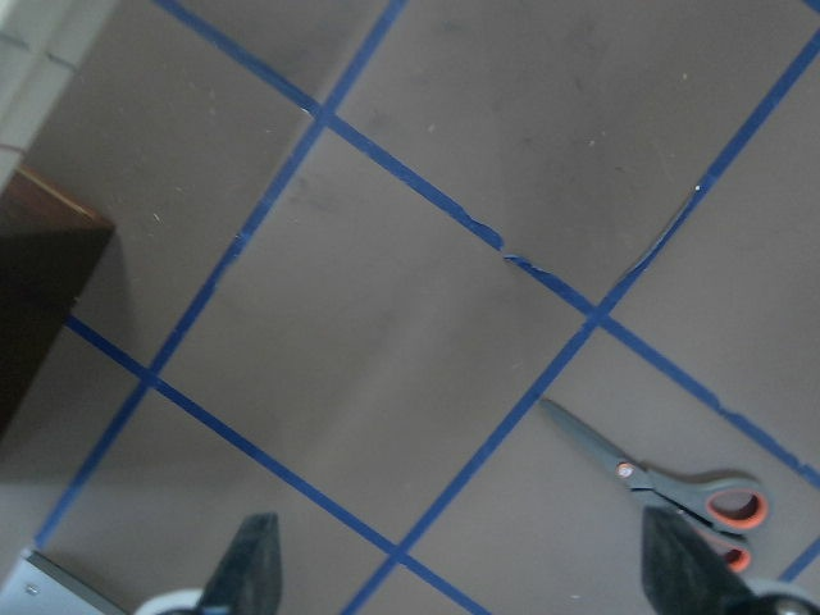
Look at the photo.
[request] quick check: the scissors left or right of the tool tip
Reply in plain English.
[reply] It's right for the scissors.
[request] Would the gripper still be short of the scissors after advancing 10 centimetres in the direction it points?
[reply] Yes
